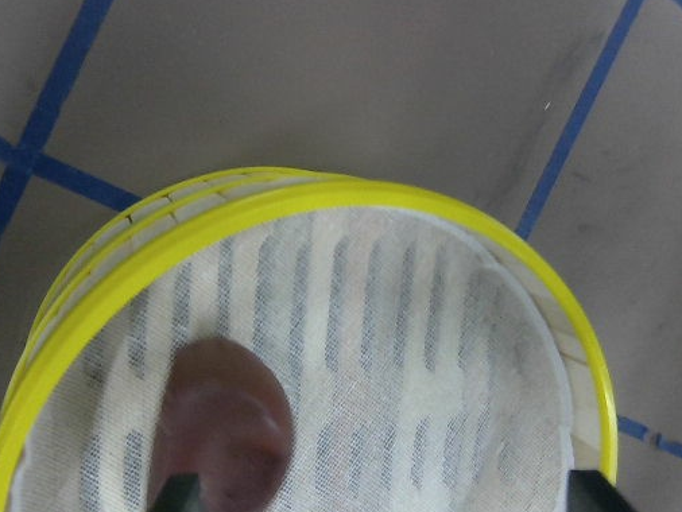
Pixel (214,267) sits 8.5 inches from the camera.
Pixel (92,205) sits 11.0 inches from the camera.
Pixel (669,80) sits 14.6 inches from the camera.
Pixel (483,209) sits 13.5 inches from the camera.
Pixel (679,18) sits 14.4 inches from the camera.
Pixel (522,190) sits 13.8 inches from the camera.
